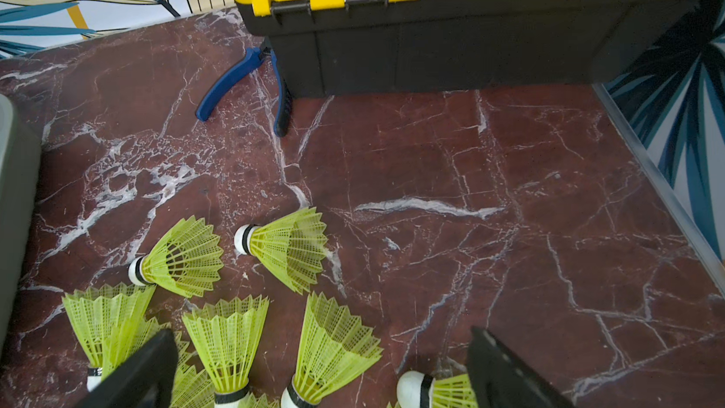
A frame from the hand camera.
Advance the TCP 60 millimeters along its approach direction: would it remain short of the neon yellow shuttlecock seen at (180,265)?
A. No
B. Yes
B

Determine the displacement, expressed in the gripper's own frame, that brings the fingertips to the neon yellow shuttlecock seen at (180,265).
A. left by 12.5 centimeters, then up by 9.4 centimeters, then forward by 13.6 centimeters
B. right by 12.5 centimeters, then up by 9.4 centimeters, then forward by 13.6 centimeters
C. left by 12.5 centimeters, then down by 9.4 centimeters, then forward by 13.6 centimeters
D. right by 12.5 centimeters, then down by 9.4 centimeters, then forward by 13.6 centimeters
C

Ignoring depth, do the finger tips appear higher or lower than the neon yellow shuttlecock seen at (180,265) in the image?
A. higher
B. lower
B

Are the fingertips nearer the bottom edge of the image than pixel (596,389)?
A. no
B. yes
A

